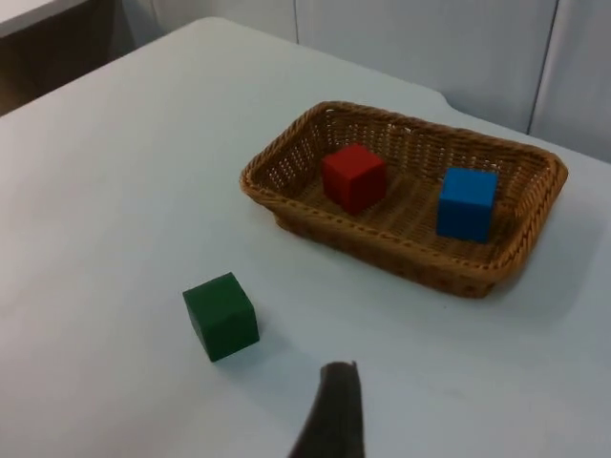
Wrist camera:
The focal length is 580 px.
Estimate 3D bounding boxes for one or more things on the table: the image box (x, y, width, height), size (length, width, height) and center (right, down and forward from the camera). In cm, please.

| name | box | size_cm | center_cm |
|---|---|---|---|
| green cube | [183, 273, 77, 89] | [5.1, 5.0, 4.9] | [-7.5, 8.3, 52.0] |

